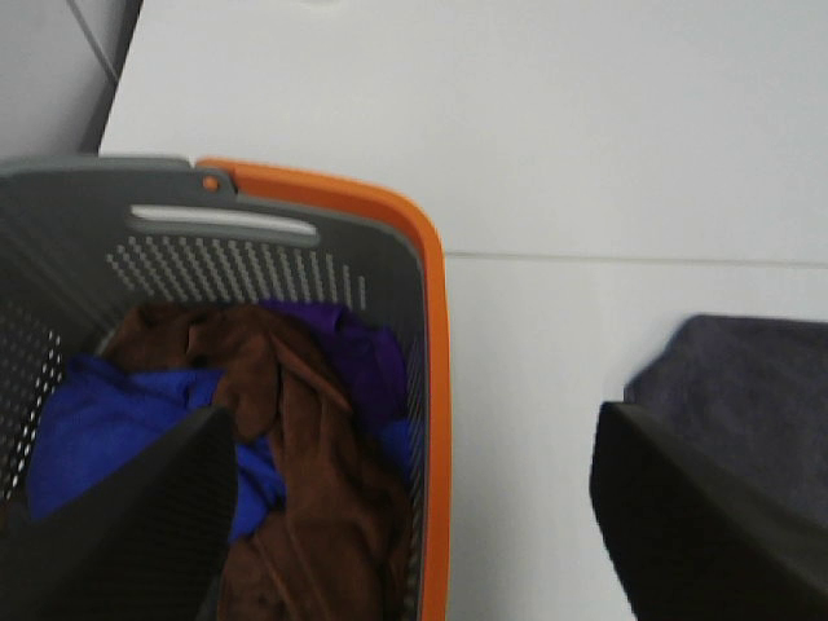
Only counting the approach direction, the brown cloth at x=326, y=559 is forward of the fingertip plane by 17.7 cm.
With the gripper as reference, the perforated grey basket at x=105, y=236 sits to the left.
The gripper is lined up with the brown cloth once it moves 4.4 cm left and 19.7 cm down.
